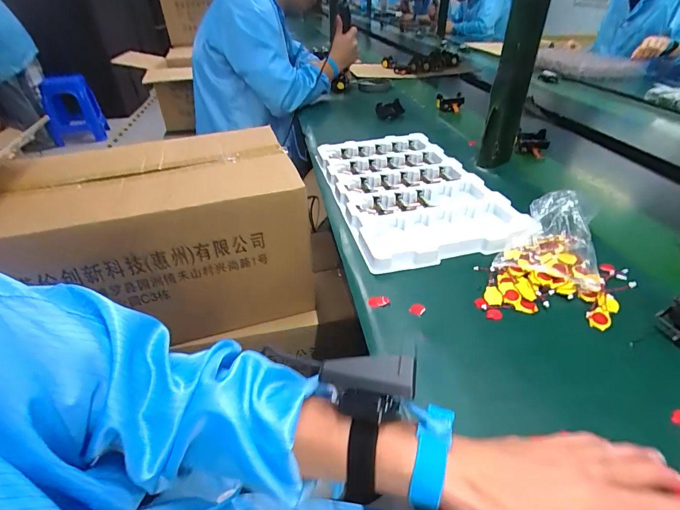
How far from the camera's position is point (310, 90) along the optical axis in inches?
46.25

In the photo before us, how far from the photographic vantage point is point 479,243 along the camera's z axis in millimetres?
509

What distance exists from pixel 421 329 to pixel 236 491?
0.251 meters

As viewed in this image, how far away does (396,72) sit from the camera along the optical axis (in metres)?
1.405

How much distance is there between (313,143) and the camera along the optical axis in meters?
0.915

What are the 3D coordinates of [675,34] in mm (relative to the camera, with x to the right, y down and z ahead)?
(1151, -758, 1310)

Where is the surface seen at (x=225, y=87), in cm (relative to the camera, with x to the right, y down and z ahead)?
(-38.2, -56.1, 128.0)

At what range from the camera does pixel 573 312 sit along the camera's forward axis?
42.0 centimetres

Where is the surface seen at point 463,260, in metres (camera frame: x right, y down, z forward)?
(0.166, 0.007, 0.512)

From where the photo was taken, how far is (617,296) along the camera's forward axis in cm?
42.4

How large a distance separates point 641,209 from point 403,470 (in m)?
0.783

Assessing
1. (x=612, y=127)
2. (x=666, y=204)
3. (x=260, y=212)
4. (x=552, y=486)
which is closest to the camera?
(x=552, y=486)

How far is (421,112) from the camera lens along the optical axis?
1016 millimetres

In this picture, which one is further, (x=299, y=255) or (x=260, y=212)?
(x=299, y=255)

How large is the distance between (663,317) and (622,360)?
72 millimetres

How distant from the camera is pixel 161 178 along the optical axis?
2.160 ft

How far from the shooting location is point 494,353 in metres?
0.387

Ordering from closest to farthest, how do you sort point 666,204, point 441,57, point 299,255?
point 299,255 → point 666,204 → point 441,57

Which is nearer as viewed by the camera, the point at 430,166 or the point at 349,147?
the point at 430,166

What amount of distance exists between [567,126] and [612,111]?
63.2 cm

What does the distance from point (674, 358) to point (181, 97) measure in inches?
72.90

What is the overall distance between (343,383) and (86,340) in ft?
0.595

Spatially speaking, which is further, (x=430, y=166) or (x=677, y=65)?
(x=677, y=65)
